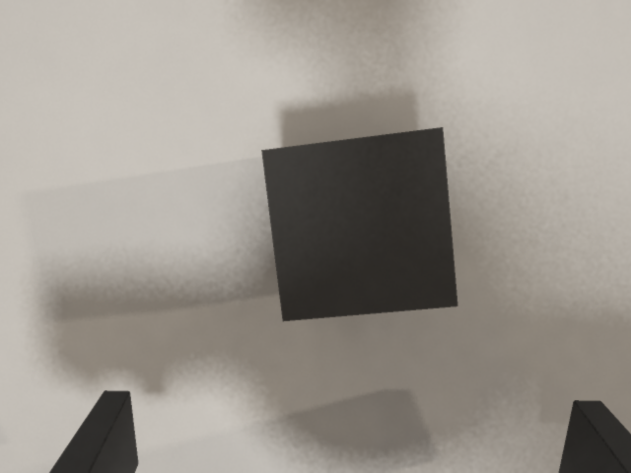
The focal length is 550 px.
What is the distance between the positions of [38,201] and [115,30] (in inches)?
1.79

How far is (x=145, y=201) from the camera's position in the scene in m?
0.13

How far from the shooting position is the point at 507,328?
5.09 inches

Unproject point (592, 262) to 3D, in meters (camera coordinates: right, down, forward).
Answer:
(0.062, 0.006, 0.126)

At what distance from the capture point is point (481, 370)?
5.15 inches

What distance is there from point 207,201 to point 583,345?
9.3 cm

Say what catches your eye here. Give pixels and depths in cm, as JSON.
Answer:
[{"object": "cube", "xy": [361, 226], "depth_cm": 9.7}]

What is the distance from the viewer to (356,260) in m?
0.10

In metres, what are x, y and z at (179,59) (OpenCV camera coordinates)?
(-0.031, -0.041, 0.125)

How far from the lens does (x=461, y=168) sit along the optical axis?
0.410 ft

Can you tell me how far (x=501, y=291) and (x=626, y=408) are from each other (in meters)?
0.04

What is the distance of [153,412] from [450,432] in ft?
0.24

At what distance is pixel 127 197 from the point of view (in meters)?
0.13

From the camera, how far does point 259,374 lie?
0.13 metres

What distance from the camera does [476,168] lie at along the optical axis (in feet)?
0.41
